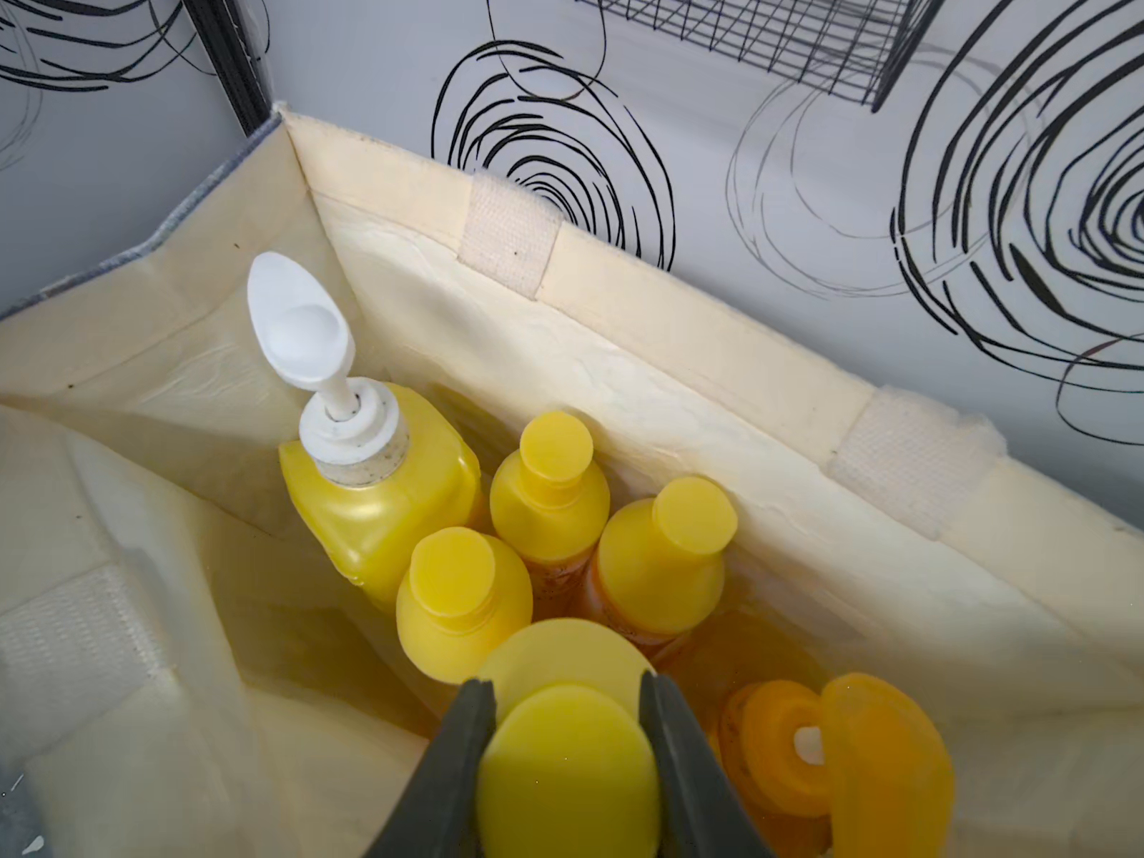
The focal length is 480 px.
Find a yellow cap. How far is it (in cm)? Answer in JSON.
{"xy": [566, 799], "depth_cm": 7.1}
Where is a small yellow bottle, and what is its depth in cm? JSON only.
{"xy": [552, 498], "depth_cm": 18.4}
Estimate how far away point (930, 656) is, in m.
0.167
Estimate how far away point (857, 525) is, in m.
0.162
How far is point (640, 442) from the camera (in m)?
0.190
